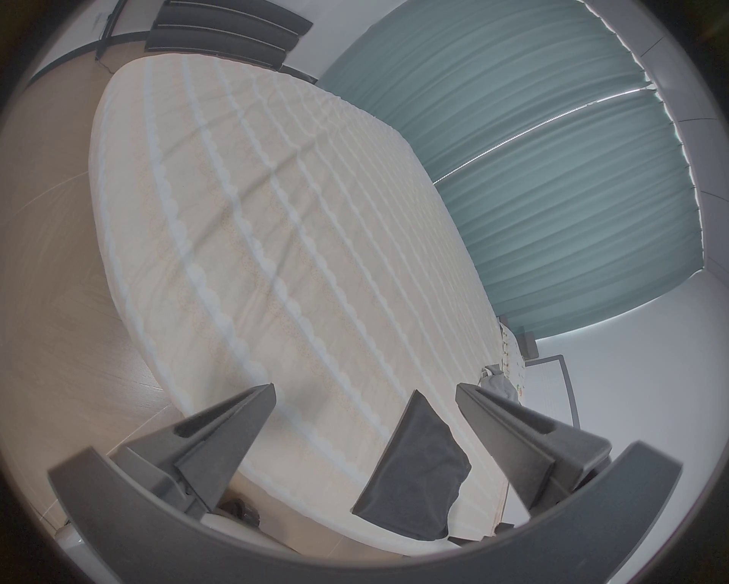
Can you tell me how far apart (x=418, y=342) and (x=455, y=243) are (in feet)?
2.62

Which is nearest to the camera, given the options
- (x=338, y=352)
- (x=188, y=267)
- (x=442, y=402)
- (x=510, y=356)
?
(x=188, y=267)

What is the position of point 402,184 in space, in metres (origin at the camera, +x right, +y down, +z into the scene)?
(0.144, -0.392, 0.658)

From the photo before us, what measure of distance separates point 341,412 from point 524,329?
2085 millimetres

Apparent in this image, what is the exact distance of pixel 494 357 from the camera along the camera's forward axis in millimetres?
911

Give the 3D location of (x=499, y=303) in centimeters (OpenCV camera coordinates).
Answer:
(126.0, 10.9, 160.0)

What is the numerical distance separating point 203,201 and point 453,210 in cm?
170.3

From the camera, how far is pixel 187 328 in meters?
0.14

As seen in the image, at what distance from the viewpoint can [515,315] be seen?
1.56 metres

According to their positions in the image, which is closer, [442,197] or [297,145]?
[297,145]

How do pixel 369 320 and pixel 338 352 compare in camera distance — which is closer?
pixel 338 352

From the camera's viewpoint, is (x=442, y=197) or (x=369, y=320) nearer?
(x=369, y=320)

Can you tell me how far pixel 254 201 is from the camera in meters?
0.22

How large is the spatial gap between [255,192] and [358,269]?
0.20 m

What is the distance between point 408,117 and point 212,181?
180.7 cm

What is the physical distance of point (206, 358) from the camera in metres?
0.14

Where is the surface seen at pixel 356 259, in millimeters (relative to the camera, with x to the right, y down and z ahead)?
(-11, -56, 336)

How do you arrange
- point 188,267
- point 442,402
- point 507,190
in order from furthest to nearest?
point 507,190 → point 442,402 → point 188,267

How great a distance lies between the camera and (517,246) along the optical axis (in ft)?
4.33

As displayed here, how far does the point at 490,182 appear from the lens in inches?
48.28

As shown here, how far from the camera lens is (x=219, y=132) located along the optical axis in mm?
196

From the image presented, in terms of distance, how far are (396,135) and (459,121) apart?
26.95 inches

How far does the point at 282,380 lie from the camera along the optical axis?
18.7 cm
